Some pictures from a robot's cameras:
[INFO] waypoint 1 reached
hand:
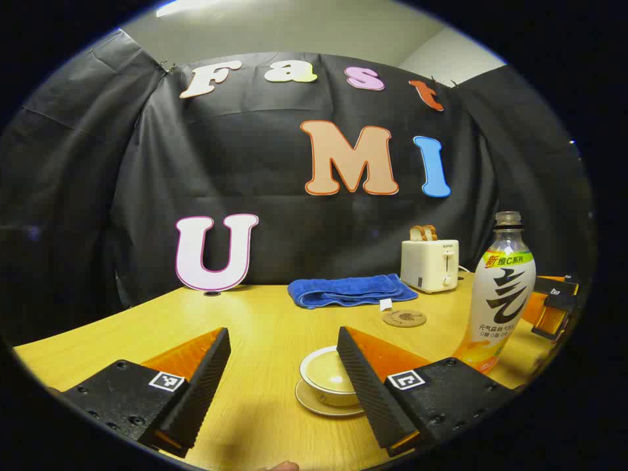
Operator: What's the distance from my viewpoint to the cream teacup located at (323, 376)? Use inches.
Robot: about 4.1 inches
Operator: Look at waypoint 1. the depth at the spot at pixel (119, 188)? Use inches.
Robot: about 17.1 inches
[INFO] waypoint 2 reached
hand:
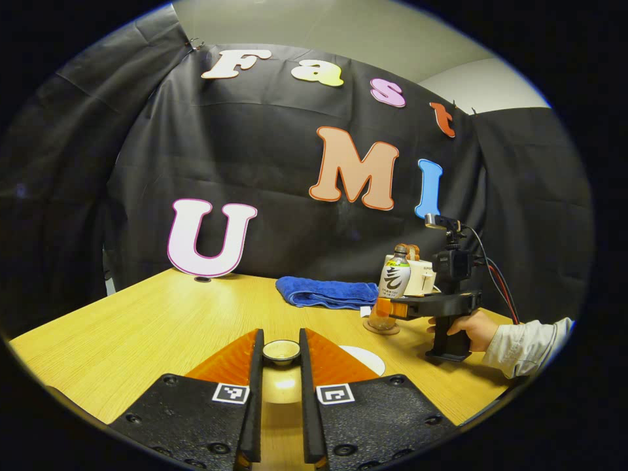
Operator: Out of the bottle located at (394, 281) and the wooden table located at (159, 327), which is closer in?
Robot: the wooden table
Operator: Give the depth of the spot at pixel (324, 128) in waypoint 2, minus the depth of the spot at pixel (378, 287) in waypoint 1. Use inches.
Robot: 6.2 inches
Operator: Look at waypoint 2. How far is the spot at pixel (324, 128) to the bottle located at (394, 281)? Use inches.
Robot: about 23.8 inches
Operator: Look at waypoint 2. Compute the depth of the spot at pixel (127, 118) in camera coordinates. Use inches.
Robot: about 14.3 inches
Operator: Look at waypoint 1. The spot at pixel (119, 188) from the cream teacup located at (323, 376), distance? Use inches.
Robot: about 29.8 inches
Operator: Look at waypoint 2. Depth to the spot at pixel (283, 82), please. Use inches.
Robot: about 25.1 inches
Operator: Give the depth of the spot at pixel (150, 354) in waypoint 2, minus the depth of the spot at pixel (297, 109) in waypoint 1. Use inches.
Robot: -19.4 inches
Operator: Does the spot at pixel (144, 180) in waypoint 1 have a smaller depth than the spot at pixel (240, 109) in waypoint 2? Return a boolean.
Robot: true
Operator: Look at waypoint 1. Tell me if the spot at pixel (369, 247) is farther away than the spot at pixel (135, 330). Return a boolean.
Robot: true
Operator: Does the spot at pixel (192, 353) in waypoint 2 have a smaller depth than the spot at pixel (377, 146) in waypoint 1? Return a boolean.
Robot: true
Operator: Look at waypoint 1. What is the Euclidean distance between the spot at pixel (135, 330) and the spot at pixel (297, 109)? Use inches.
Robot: about 33.8 inches
